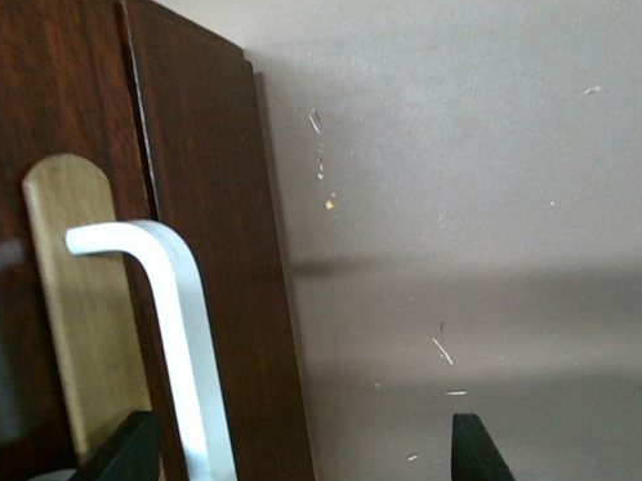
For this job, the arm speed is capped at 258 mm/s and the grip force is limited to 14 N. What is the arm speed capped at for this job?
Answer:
The arm speed is capped at 258 mm/s.
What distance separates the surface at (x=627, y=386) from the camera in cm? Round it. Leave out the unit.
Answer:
24
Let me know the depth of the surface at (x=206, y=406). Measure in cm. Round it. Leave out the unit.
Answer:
14
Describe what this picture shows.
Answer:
A dark brown wooden panel with a white bent handle on a tan backing plate stands beside a plain greyish surface dotted with small scraps, with dark gripper tips at the bottom edge.
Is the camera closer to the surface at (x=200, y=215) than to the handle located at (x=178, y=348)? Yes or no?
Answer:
No.
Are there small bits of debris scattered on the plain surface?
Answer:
Yes, several small bits are scattered across it.
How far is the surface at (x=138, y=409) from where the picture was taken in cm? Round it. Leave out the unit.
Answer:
16
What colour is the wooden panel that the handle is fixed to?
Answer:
Dark reddish brown
